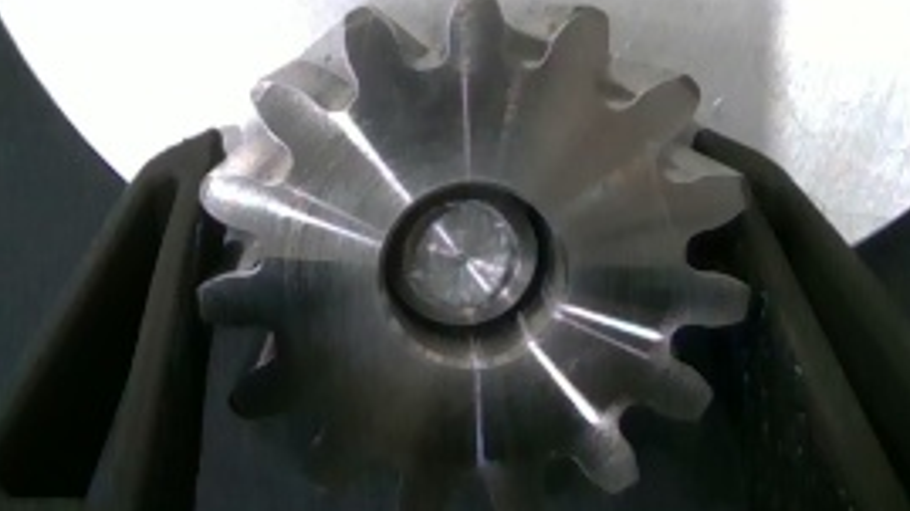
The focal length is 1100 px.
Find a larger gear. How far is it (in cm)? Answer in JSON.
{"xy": [465, 191], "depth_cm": 9.4}
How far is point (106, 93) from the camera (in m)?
0.12
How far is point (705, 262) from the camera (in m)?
0.11
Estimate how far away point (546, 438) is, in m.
0.10
